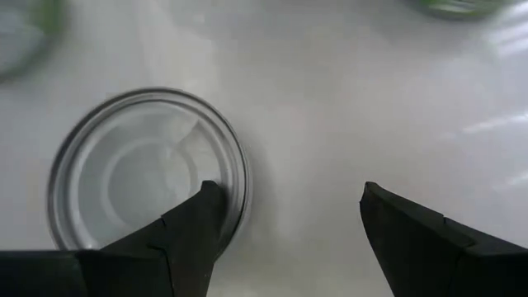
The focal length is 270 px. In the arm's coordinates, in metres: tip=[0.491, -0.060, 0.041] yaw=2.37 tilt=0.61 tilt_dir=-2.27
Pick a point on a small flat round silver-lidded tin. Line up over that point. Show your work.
Small flat round silver-lidded tin: pixel (148, 172)
Going straight down, the gripper lands at: (290, 201)
Error right in the picture: about -0.068 m
Error up in the picture: about 0.014 m
Picture right, in the arm's axes = (cos(yaw), sin(yaw)) = (cos(2.37), sin(2.37)) = (-0.717, 0.697)
Picture up, in the arm's axes = (-sin(yaw), cos(yaw)) = (-0.697, -0.717)
Move = error right * picture right + error up * picture up = -0.068 * (-0.717, 0.697) + 0.014 * (-0.697, -0.717) = (0.039, -0.057) m
New position = tip + move = (0.491, -0.060) + (0.039, -0.057) = (0.530, -0.117) m
Length of the move = sqrt(0.039^2 + (-0.057)^2) = 0.069 m
Lined up before the move (within 0.02 m)? 0.069 >= 0.02, so no
